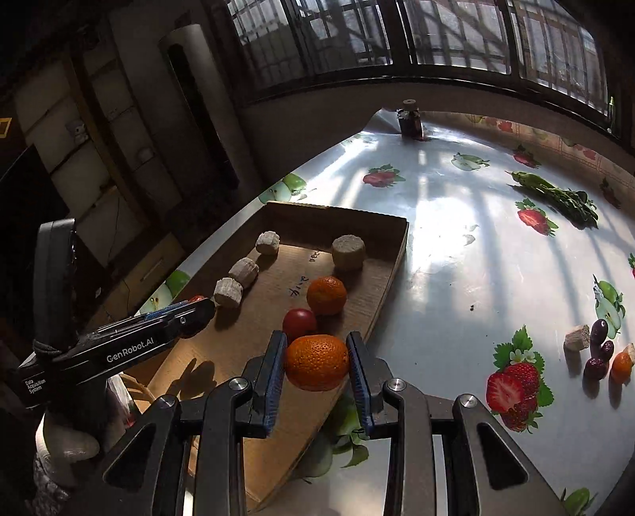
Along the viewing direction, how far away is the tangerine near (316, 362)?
It's 104 millimeters away.
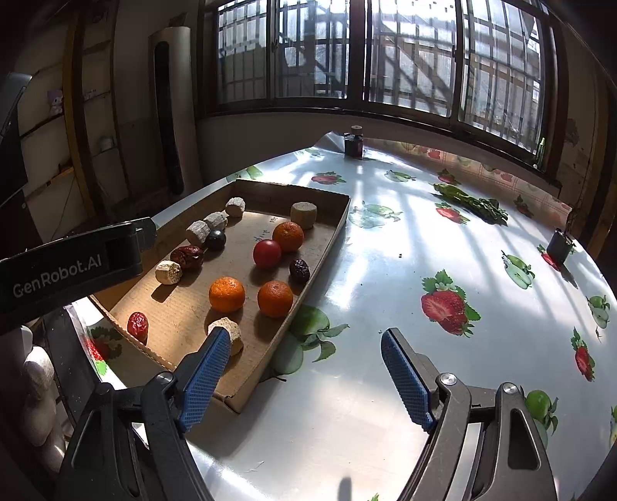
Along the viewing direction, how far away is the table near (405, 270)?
It's 259 millimeters away.
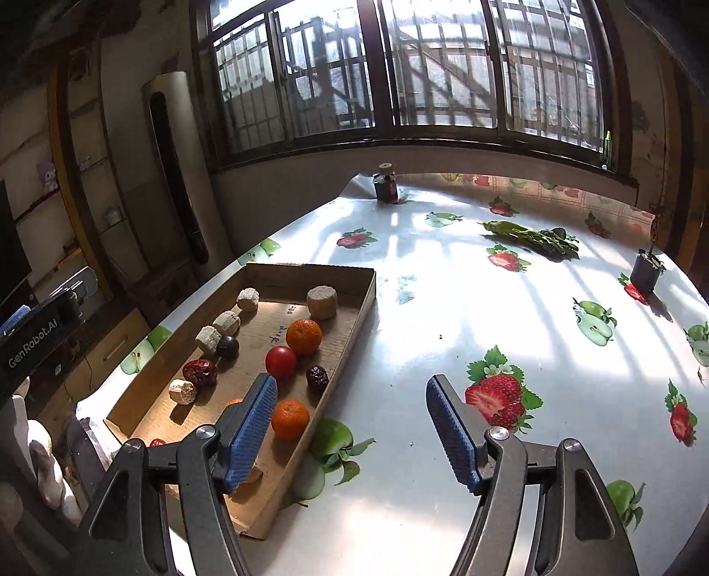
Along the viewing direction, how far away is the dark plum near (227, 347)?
It's 272 millimeters away.
